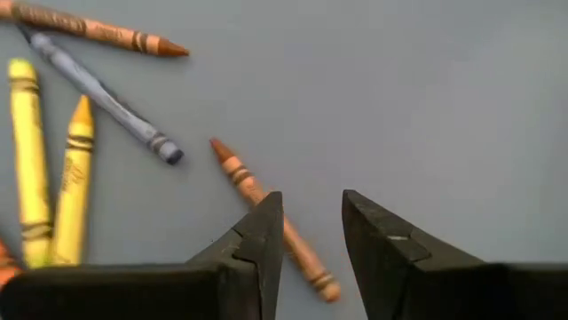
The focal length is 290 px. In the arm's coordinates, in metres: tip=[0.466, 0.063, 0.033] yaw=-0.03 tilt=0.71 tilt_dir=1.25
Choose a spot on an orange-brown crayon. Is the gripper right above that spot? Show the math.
Orange-brown crayon: pixel (318, 276)
Where the gripper would land: (290, 219)
Offset right in the picture ≈ 0.013 m
Offset up in the picture ≈ -0.026 m
Picture right, in the arm's axes = (cos(yaw), sin(yaw)) = (cos(-0.03), sin(-0.03)) = (1.000, -0.030)
Picture up, in the arm's axes = (-sin(yaw), cos(yaw)) = (0.030, 1.000)
Move = offset right × picture right + offset up × picture up = 0.013 × (1.000, -0.030) + (-0.026) × (0.030, 1.000) = (0.012, -0.026) m
Goal = tip + move = (0.466, 0.063) + (0.012, -0.026) = (0.478, 0.037) m
Distance to move = √(0.012² + (-0.026)²) = 0.029 m
Lined up (within 0.02 m)? 0.029 ≥ 0.02, so no
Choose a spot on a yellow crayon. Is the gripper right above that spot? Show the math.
Yellow crayon: pixel (74, 194)
Where the gripper would land: (290, 219)
Offset right in the picture ≈ -0.090 m
Offset up in the picture ≈ 0.006 m
Picture right, in the arm's axes = (cos(yaw), sin(yaw)) = (cos(-0.03), sin(-0.03)) = (1.000, -0.030)
Picture up, in the arm's axes = (-sin(yaw), cos(yaw)) = (0.030, 1.000)
Move = offset right × picture right + offset up × picture up = -0.090 × (1.000, -0.030) + 0.006 × (0.030, 1.000) = (-0.090, 0.009) m
Goal = tip + move = (0.466, 0.063) + (-0.090, 0.009) = (0.376, 0.072) m
Distance to move = √((-0.090)² + 0.009²) = 0.090 m
Lined up (within 0.02 m)? 0.090 ≥ 0.02, so no
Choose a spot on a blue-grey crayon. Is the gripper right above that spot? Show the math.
Blue-grey crayon: pixel (54, 54)
Where the gripper would land: (290, 219)
Offset right in the picture ≈ -0.108 m
Offset up in the picture ≈ 0.066 m
Picture right, in the arm's axes = (cos(yaw), sin(yaw)) = (cos(-0.03), sin(-0.03)) = (1.000, -0.030)
Picture up, in the arm's axes = (-sin(yaw), cos(yaw)) = (0.030, 1.000)
Move = offset right × picture right + offset up × picture up = -0.108 × (1.000, -0.030) + 0.066 × (0.030, 1.000) = (-0.106, 0.069) m
Goal = tip + move = (0.466, 0.063) + (-0.106, 0.069) = (0.360, 0.132) m
Distance to move = √((-0.106)² + 0.069²) = 0.126 m
Lined up (within 0.02 m)? 0.126 ≥ 0.02, so no
